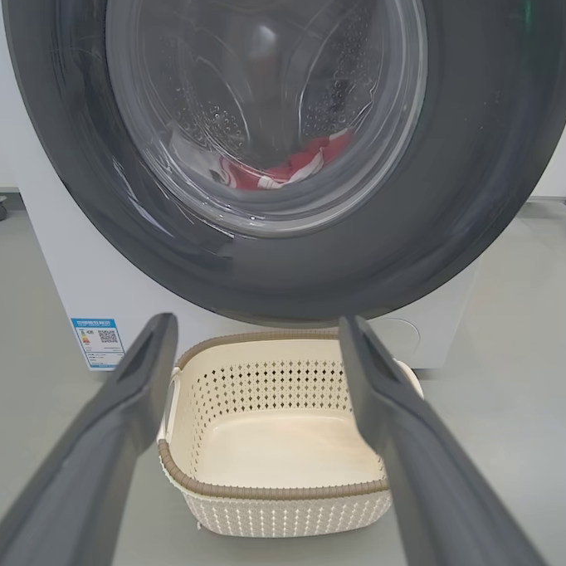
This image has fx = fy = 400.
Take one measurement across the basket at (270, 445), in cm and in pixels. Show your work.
Physical span ≈ 22.4 cm
Opposite edges: (253, 334), (284, 536)
Apparent span = sqrt((284 - 253)^2 + (536 - 334)^2) = 204 px
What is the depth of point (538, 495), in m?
0.473
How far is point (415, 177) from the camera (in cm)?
39.4
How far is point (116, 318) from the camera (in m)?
0.558
